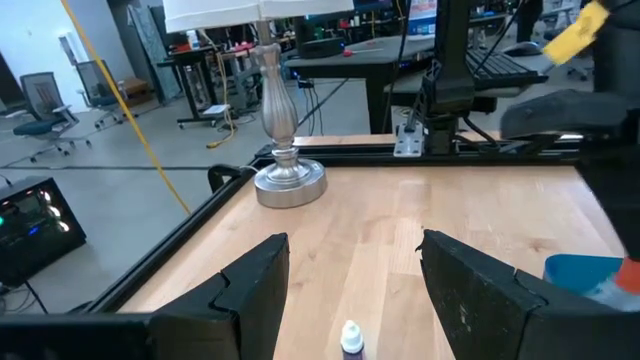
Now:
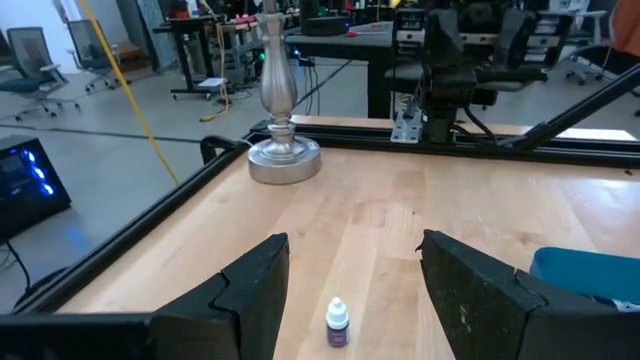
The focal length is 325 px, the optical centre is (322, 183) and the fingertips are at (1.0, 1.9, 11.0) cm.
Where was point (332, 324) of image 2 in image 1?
[347, 347]
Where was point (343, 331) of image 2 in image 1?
[359, 354]
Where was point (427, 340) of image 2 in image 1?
[444, 357]
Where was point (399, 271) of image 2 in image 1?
[412, 288]
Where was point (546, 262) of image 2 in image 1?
[558, 269]
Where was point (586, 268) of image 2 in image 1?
[600, 273]
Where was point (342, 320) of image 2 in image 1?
[357, 343]
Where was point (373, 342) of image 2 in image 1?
out of view
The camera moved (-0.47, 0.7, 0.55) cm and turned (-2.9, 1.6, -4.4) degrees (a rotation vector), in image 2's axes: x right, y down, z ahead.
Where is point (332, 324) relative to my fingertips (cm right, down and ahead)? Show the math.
Match in image 1: (347, 347)
Lens distortion: small
Without the rotation = (347, 347) rotated by (2.9, -1.6, 4.4) degrees = (326, 328)
Parallax in x = 326 - 332 = -6 px, too small to triangulate
Estimated depth ≈ 26.5 cm
Right of the camera = (x - centre x) · depth / focal length = (332 - 322) · 26.5 / 325 = 0.8 cm
Down from the camera = (y - centre y) · depth / focal length = (324 - 183) · 26.5 / 325 = 11.5 cm
From the fingertips = (right, down, depth) - fingertips = (0.8, 11.5, 26.5) - (1.0, 1.9, 11.0) = (-0.2, 9.6, 15.5) cm
Between the fingers? no
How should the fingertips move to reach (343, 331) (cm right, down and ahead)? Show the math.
Match in image 1: (359, 354)
Lens distortion: small
Without the rotation = (359, 354) rotated by (2.9, -1.6, 4.4) degrees = (337, 335)
Parallax in x = 337 - 343 = -6 px, too small to triangulate
Estimated depth ≈ 26.9 cm
Right of the camera ≈ 1.7 cm
Down from the camera ≈ 12.4 cm
From the fingertips = (right, down, depth) - fingertips = (1.7, 12.4, 26.9) - (1.0, 1.9, 11.0) = (0.7, 10.5, 15.9) cm
Between the fingers? no
